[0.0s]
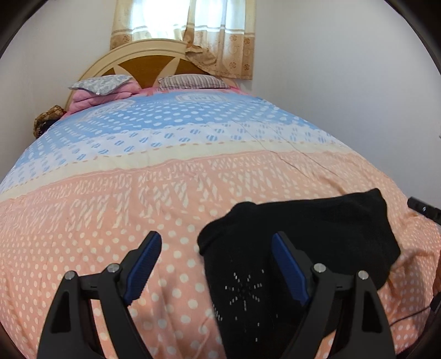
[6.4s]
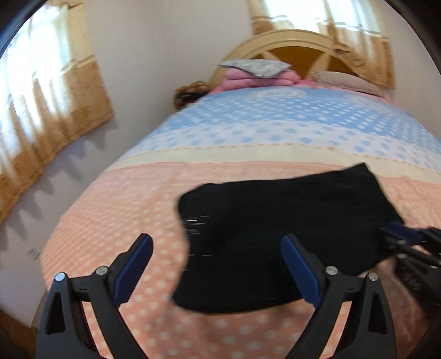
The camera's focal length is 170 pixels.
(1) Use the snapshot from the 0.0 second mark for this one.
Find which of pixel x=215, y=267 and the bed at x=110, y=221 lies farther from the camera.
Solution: The bed at x=110, y=221.
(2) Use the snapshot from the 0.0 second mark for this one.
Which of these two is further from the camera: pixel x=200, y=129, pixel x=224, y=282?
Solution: Pixel x=200, y=129.
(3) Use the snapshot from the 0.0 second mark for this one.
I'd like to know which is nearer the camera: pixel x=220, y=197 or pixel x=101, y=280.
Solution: Pixel x=101, y=280.
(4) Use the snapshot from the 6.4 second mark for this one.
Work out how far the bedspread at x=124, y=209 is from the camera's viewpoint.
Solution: About 27.7cm.
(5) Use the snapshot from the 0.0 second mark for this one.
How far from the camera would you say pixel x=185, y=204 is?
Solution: About 25.0cm.
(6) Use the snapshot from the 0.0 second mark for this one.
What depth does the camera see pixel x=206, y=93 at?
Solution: About 107.6cm.
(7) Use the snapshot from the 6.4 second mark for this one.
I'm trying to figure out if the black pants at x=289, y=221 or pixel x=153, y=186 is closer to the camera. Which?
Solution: The black pants at x=289, y=221.
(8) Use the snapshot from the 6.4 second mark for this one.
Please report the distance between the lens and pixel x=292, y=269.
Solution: About 8.8cm.
